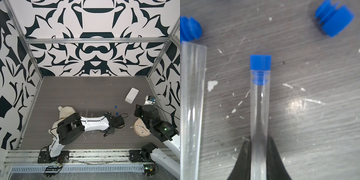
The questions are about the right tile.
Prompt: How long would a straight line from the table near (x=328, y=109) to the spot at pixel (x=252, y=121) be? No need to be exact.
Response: 7cm or so.

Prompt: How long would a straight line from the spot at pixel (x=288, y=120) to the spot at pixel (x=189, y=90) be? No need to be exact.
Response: 9cm or so.

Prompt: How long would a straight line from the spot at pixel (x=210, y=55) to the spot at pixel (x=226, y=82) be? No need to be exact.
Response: 2cm or so.

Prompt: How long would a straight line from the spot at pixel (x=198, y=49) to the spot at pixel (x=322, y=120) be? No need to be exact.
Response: 12cm or so.

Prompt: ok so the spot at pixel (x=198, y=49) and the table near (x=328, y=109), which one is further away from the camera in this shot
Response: It would be the table near (x=328, y=109).

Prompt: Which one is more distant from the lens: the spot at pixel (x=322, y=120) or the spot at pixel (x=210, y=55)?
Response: The farther one is the spot at pixel (x=322, y=120).

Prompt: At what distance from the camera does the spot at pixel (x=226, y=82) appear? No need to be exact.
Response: Close to 8cm.

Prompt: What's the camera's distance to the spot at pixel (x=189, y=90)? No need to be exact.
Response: 8cm, roughly.

